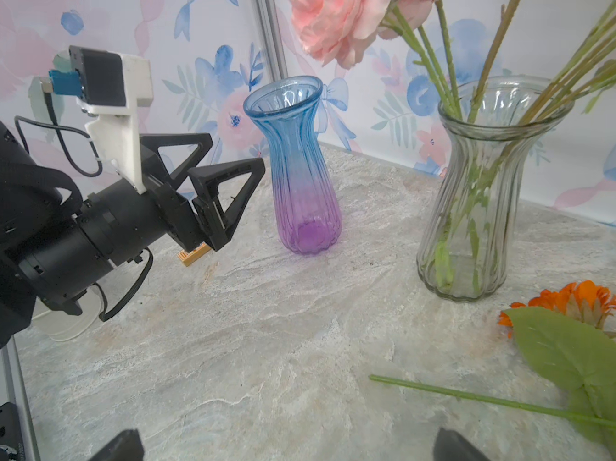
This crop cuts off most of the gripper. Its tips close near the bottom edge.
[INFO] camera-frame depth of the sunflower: 302 millimeters
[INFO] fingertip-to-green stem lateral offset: 201 millimeters to the right
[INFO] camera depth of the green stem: 315 millimeters
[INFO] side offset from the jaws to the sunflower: 278 millimeters to the right
